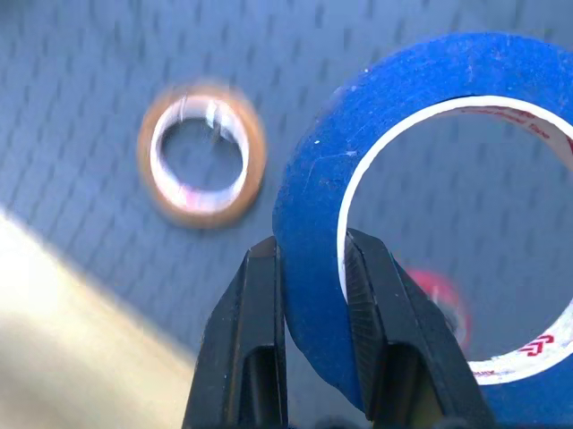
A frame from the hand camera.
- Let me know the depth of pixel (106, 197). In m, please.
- 0.284 m
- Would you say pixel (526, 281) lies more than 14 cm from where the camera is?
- yes
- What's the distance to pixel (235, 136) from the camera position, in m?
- 0.255 m
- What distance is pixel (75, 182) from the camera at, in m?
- 0.286 m
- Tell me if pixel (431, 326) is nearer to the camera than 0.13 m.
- yes
